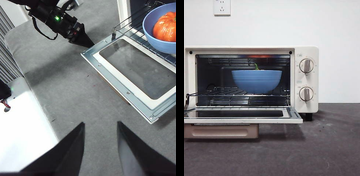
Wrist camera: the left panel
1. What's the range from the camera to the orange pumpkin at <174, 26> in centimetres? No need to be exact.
31
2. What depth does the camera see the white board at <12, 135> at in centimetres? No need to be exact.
43
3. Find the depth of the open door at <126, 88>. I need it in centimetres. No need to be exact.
37
